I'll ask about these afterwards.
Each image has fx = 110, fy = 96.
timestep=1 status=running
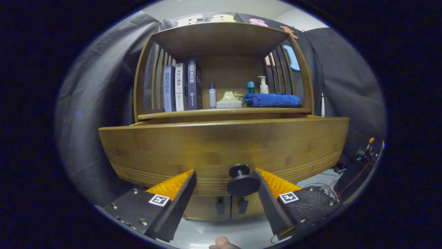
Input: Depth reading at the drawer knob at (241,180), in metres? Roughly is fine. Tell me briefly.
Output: Close to 0.11 m.
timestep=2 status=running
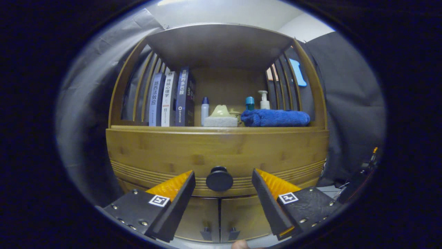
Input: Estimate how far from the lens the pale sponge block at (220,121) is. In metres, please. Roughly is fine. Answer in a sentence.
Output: The depth is 0.22 m.
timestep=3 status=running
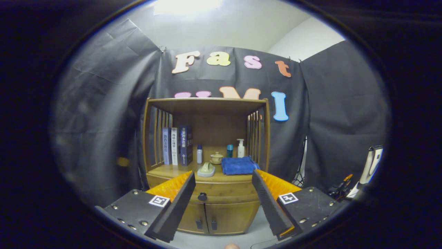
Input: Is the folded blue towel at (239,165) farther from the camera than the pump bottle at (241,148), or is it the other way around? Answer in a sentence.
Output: The pump bottle lies farther out.
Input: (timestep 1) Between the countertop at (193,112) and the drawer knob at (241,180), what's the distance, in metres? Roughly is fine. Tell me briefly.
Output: Best guess: 0.21 m.
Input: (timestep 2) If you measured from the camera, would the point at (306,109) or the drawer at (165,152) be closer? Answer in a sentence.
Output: That would be the drawer at (165,152).
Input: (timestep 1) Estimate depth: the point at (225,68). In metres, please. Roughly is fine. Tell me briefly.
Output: About 0.56 m.
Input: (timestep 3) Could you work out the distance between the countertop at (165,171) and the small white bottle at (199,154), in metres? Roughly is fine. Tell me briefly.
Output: About 0.25 m.
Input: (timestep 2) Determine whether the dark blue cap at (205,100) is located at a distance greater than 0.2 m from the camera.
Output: Yes.
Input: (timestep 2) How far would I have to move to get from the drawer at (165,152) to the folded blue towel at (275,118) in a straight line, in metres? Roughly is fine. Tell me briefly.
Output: 0.24 m or so.
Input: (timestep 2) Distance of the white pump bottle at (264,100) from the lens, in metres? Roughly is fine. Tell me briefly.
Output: Approximately 0.47 m.
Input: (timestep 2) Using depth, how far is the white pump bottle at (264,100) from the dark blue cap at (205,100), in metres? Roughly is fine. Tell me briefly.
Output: Estimated: 0.26 m.
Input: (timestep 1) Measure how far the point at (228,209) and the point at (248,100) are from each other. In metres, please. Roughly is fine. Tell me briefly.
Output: Somewhere around 0.51 m.
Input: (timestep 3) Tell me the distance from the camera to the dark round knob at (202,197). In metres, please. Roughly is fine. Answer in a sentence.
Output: I'd estimate 0.38 m.
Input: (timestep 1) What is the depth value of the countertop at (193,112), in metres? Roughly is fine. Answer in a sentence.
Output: It's about 0.27 m away.
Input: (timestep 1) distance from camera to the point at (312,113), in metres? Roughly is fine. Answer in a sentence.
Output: The point at (312,113) sits about 0.28 m away.
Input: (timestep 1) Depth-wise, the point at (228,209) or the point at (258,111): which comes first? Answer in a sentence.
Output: That's the point at (258,111).
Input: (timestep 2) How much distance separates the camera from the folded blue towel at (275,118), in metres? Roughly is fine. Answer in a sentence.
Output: It's about 0.25 m away.
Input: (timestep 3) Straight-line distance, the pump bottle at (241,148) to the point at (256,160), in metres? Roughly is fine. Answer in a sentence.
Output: My estimate is 0.16 m.
